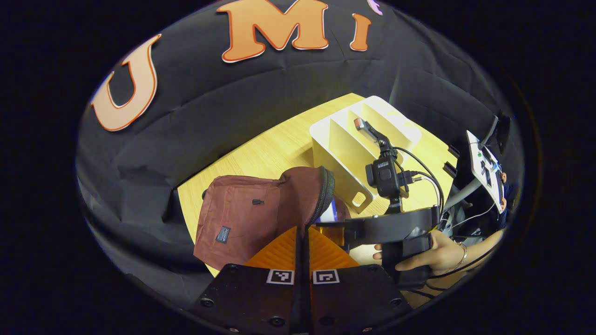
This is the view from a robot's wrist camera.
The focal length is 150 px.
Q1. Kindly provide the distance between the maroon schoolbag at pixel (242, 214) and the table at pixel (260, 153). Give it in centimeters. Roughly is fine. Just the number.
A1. 33

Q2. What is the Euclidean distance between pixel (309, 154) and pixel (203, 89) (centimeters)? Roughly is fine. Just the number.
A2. 45

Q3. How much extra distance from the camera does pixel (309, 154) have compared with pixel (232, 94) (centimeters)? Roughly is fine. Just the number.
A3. 20

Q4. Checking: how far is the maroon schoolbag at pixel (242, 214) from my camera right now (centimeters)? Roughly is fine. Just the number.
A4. 35

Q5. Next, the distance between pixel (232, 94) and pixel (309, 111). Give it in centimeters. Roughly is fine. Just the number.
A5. 45

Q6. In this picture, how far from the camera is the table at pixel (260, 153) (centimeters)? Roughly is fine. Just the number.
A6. 60

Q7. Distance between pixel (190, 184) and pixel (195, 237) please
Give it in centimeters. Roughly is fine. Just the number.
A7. 27

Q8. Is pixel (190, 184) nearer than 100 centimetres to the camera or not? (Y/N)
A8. Y.

